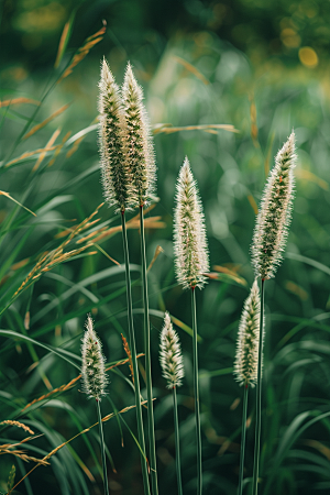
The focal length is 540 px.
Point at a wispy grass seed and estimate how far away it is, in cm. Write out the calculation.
Position in the image: (113, 144)
Opposite edges: (105, 59), (120, 210)
Apparent size = √((120 − 105)² + (210 − 59)²) = 152 px
Actual size ≈ 9.5 cm
Distance from the camera = focal length × actual size / apparent size = 540 × 9.5 / 152 = 33.8 cm
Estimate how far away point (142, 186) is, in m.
0.343
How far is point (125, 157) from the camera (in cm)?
34.1
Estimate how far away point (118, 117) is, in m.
0.340
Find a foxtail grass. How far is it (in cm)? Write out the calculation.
Position in the image: (190, 273)
Opposite edges: (187, 161), (200, 494)
Apparent size = √((200 − 187)² + (494 − 161)²) = 333 px
Actual size ≈ 22.7 cm
Distance from the camera = focal length × actual size / apparent size = 540 × 22.7 / 333 = 36.8 cm
